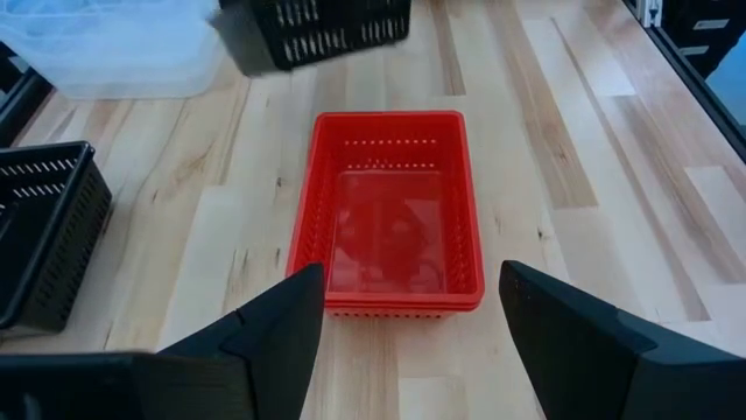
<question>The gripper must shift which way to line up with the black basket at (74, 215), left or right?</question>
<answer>Confirmed: left.</answer>
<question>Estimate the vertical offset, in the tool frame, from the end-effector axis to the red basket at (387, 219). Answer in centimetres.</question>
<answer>Move the gripper 5.9 cm down.</answer>
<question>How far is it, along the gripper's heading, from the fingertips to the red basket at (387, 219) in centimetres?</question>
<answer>Still 20.3 cm.</answer>
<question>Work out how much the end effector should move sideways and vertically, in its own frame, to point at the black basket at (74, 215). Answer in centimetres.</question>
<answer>Go 24.5 cm left and 4.4 cm down.</answer>
